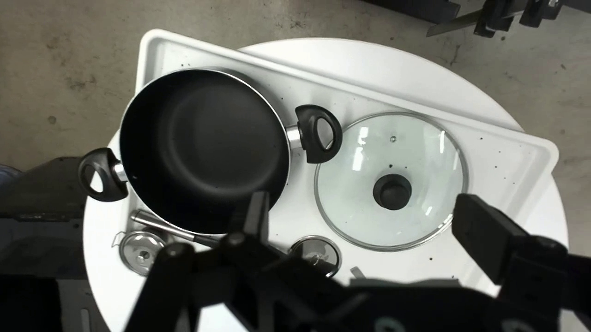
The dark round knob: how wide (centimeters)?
Something like 5.9 cm.

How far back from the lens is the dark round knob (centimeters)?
I'd say 55.1 cm.

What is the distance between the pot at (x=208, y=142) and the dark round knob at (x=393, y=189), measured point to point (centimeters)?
approx 32.8 cm

